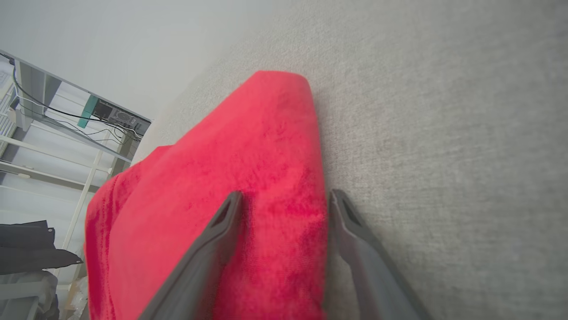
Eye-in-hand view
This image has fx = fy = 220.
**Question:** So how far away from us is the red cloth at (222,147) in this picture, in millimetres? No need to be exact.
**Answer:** 136

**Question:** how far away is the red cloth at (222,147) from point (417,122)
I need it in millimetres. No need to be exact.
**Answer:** 104

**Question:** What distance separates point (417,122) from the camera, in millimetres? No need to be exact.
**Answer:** 85

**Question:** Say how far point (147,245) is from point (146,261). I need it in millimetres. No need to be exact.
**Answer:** 10

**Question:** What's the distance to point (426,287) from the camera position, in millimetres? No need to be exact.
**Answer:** 68

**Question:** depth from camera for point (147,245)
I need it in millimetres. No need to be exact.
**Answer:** 137

